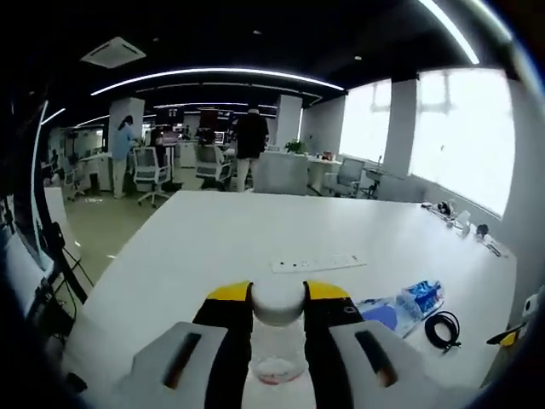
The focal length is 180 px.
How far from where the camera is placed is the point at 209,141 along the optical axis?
2.39 meters

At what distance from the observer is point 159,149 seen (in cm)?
224.5

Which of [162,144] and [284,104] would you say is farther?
[284,104]

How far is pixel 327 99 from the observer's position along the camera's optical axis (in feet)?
16.26

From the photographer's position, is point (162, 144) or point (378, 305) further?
point (162, 144)

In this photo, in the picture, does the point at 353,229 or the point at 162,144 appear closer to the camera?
the point at 353,229

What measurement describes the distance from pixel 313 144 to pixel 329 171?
2.75 m

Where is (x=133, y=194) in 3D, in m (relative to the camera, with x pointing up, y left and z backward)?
(0.140, 2.656, -2.496)

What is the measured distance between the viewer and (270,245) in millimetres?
523

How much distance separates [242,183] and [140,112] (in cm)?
448.6

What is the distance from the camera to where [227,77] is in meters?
4.06

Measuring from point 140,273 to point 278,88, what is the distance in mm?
5704

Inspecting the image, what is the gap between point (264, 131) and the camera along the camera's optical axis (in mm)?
2491

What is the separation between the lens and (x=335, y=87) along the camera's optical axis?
368.9cm

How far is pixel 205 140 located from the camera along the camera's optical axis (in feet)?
7.73

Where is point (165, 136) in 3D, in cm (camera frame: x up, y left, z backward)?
(116.3, 200.1, -258.1)

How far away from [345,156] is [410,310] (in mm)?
4407

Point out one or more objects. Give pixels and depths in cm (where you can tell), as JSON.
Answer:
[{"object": "long white power strip", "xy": [318, 263], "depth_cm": 46.1}, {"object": "coiled black cable", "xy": [444, 328]}, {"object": "white table", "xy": [213, 247], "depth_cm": 47.3}, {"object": "blue plastic package", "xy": [422, 295]}, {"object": "clear plastic bottle", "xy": [277, 354]}]
